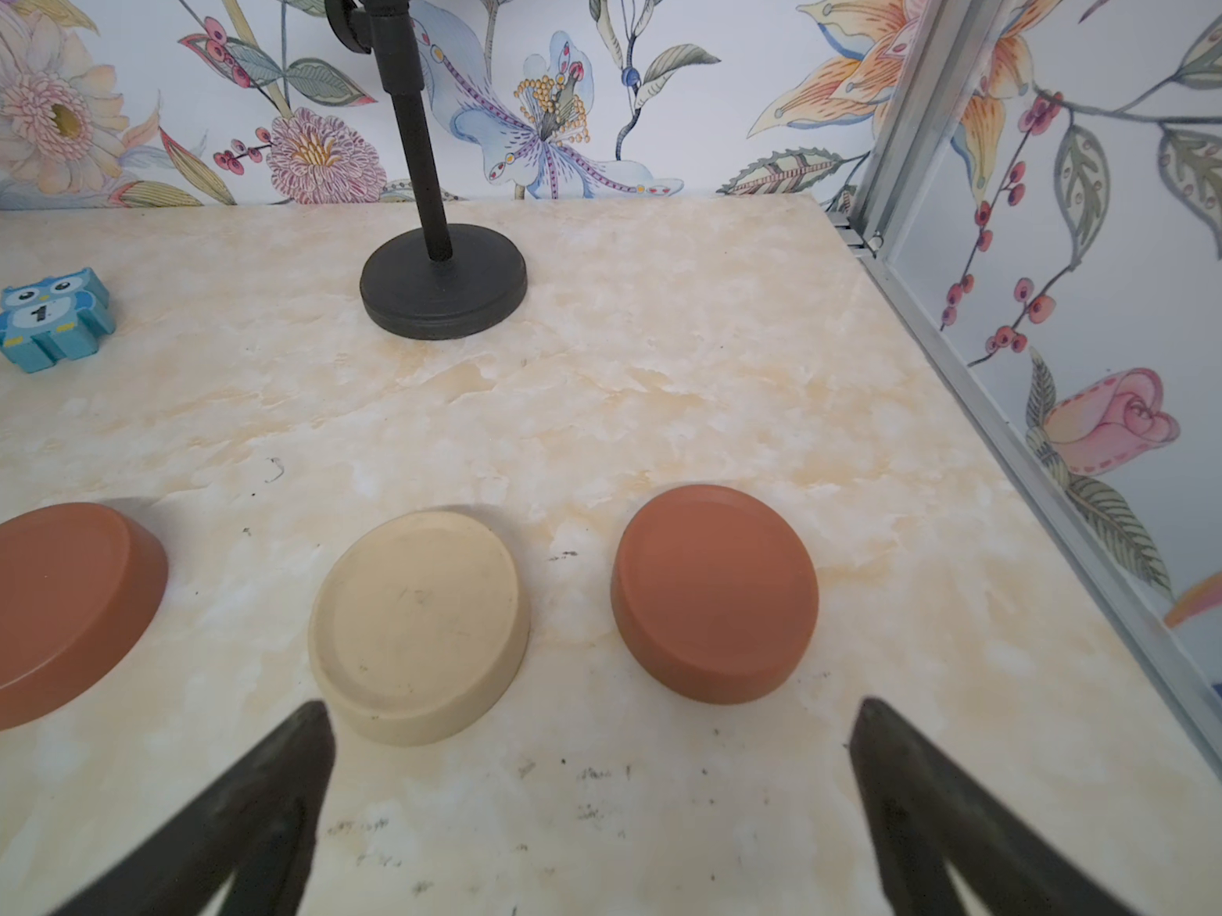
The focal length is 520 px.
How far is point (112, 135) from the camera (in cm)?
39.4
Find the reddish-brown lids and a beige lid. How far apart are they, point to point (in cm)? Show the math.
Reddish-brown lids: at (22, 612), depth: about 19.9 cm
Beige lid: at (417, 624), depth: about 19.9 cm
Gap in the image plane: about 15.0 cm
Depth gap = 19.9 - 19.9 = 0.0 cm
Straight-line distance = sqrt(gap in the image plane^2 + depth gap^2) = sqrt(15.0^2 + 0.0^2) = 15.0 cm
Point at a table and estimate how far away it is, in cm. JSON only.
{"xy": [589, 396], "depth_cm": 30.3}
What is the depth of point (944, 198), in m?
0.421
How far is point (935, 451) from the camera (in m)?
0.282
